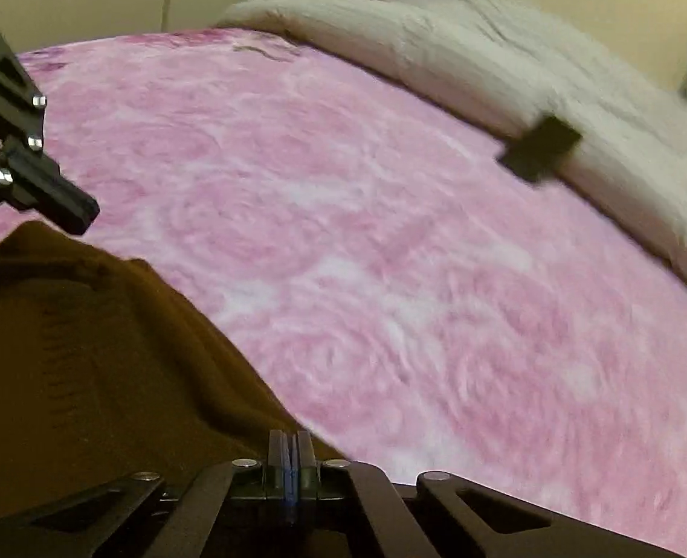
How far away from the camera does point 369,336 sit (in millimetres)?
293

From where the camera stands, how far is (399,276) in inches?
13.77

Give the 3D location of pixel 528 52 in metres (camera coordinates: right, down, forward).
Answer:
(0.504, -0.610, 1.026)

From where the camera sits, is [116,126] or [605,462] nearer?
[605,462]

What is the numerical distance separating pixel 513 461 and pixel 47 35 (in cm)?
164.6

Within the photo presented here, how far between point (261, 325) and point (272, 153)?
0.765 feet

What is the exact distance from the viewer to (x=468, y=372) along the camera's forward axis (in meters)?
0.296

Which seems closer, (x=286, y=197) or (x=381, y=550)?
(x=381, y=550)

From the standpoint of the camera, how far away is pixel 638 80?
101.5 centimetres

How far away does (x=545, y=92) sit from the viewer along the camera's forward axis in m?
0.681

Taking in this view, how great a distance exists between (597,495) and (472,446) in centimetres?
10.5

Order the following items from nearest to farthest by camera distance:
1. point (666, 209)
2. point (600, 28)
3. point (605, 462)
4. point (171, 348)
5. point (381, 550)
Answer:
point (381, 550) → point (171, 348) → point (605, 462) → point (666, 209) → point (600, 28)

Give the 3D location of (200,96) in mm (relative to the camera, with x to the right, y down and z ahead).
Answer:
(-170, -233, 513)

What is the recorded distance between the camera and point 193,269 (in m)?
0.289

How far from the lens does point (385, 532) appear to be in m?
0.064

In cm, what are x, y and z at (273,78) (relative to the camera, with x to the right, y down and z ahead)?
(-9.6, -30.3, 62.6)

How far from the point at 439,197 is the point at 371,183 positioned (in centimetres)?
7.6

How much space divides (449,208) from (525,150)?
0.881ft

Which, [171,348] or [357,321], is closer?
[171,348]

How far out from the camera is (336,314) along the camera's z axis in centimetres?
29.8

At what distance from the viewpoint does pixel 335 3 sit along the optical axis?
2.734 feet

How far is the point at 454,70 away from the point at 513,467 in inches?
26.47

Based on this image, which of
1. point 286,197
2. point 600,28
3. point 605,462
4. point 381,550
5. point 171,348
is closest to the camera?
point 381,550
